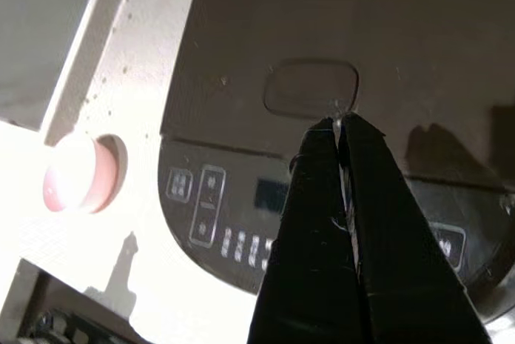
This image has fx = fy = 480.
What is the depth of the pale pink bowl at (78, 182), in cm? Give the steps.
Real size ≈ 10.9 cm
Opposite edges: (70, 210), (93, 139)
Size in the image = √((93 - 70)² + (210 - 139)²) = 75 px
Depth = focal length × real size / size in the image = 480 × 10.9 / 75 = 69.8 cm
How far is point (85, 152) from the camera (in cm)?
68.2
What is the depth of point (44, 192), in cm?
68.5
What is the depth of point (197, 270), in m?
0.53
